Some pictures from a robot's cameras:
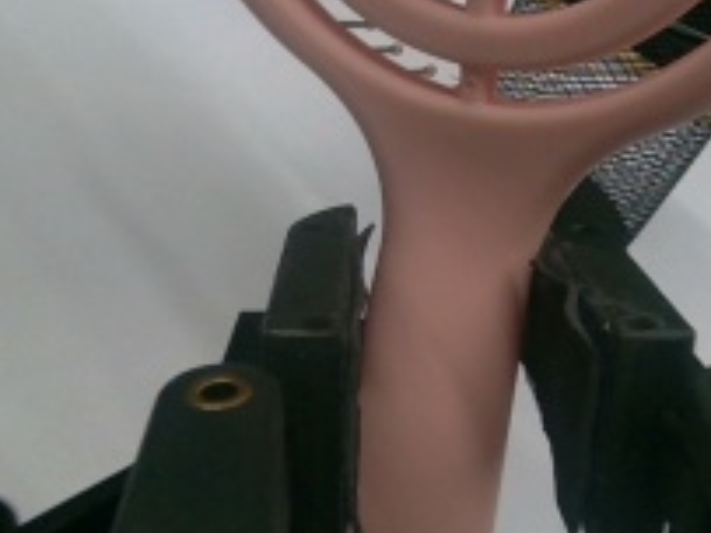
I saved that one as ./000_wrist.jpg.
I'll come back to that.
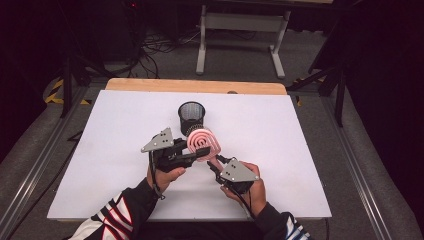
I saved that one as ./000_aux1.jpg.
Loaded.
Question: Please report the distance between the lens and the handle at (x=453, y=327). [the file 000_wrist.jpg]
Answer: ~0.087m

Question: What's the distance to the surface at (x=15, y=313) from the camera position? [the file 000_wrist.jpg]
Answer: ~0.187m

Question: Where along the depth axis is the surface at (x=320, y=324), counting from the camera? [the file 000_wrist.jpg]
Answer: ~0.075m

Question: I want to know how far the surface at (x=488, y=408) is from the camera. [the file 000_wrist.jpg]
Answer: ~0.087m

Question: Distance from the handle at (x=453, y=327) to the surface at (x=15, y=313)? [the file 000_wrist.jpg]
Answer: ~0.137m

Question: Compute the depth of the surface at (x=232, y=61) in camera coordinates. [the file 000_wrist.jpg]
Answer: ~0.305m

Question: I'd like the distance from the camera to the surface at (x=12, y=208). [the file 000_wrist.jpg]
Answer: ~0.210m

